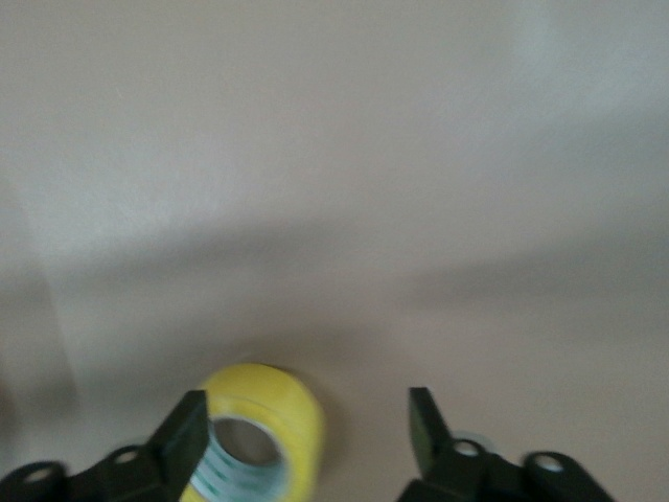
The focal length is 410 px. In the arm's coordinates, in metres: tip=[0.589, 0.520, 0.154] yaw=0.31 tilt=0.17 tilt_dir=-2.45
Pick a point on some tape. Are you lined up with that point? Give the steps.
Tape: at (258, 394)
Where the gripper would land: (351, 296)
Offset right in the image ~ -0.062 m
Offset up in the image ~ -0.062 m
Image right, in the arm's axes = (cos(yaw), sin(yaw)) = (cos(0.31), sin(0.31)) = (0.952, 0.305)
Image up, in the arm's axes = (-sin(yaw), cos(yaw)) = (-0.305, 0.952)
Move = offset right * image right + offset up * image up = -0.062 * (0.952, 0.305) + (-0.062) * (-0.305, 0.952) = (-0.040, -0.078) m
Target = tip + move = (0.589, 0.520) + (-0.040, -0.078) = (0.549, 0.442) m
Length of the move = sqrt((-0.040)**2 + (-0.078)**2) = 0.088 m
Lined up (within 0.02 m)? 0.088 >= 0.02, so no
